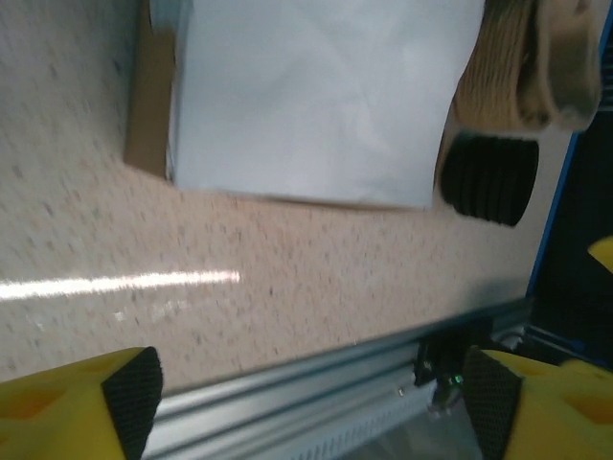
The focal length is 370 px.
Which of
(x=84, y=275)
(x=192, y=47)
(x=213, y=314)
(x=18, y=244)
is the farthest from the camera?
(x=213, y=314)

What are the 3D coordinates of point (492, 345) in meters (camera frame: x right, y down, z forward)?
(0.258, 0.161, 0.513)

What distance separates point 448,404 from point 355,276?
1.071 feet

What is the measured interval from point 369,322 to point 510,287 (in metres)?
0.373

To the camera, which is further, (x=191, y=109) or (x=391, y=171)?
(x=391, y=171)

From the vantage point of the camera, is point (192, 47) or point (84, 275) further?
point (84, 275)

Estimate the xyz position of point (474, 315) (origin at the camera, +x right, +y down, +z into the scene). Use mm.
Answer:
(251, 129, 553)

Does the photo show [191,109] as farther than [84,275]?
No

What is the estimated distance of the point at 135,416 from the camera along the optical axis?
0.080m

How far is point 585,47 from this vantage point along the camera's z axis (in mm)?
296

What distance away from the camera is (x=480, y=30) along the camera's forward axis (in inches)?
10.73

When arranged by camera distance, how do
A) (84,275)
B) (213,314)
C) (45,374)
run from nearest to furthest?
(45,374)
(84,275)
(213,314)

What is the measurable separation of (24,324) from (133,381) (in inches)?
5.78

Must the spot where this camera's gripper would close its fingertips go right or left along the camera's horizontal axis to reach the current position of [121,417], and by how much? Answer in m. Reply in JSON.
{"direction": "left", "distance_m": 0.039}

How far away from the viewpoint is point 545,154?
58.6 centimetres

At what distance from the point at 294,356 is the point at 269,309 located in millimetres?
60

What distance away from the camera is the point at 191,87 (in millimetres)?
150

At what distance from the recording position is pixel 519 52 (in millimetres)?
256

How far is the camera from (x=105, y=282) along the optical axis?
20.4cm

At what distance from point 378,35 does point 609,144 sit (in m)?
0.675

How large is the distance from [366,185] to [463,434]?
61.8cm

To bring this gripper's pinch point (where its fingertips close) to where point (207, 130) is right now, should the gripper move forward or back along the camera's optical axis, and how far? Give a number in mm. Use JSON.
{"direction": "forward", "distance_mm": 65}

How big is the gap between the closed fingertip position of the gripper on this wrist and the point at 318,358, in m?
0.259

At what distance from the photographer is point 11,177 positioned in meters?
0.166

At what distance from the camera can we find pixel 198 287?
0.242 metres

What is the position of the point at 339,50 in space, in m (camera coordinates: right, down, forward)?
(0.017, -0.093, 0.193)

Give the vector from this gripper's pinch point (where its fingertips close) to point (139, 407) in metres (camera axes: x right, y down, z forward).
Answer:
(-0.038, 0.005, -0.011)
